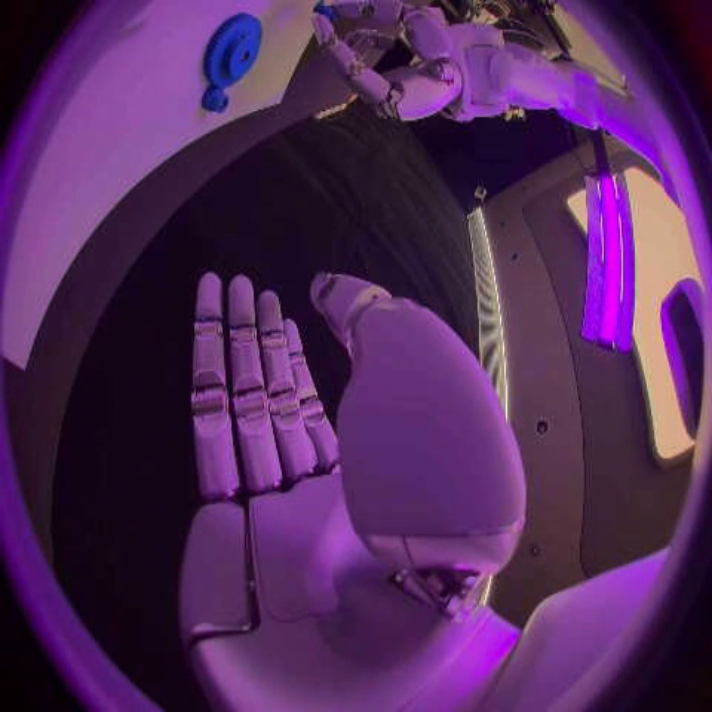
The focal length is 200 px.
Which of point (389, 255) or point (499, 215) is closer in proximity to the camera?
point (389, 255)

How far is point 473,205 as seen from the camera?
2.188 m

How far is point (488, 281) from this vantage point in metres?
1.812

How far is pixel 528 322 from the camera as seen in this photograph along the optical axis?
1.313m

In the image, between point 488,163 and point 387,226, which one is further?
point 488,163

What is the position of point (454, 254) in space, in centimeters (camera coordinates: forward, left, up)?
(164.7, -98.4, 76.1)

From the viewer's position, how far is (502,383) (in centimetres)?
140.6

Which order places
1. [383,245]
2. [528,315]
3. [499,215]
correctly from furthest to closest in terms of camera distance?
[499,215]
[528,315]
[383,245]

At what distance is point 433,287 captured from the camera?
123.9cm

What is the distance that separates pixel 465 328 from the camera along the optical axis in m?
1.504

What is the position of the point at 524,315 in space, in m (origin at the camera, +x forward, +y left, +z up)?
(1.364, -1.547, 0.283)

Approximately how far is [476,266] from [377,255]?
1827 millimetres

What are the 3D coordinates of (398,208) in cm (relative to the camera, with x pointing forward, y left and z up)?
(111.6, -30.3, 74.4)

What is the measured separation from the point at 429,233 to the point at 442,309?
0.495m

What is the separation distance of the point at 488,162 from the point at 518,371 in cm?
203.7

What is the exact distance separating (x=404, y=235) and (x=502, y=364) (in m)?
1.246

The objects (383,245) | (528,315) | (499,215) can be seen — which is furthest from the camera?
(499,215)

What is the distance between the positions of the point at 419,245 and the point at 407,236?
0.130 meters

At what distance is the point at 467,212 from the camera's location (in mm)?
2311

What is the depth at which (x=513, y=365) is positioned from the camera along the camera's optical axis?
1.353m

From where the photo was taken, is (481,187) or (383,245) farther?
(481,187)

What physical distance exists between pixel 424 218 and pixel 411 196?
17.5cm

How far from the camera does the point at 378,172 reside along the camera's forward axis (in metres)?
1.061
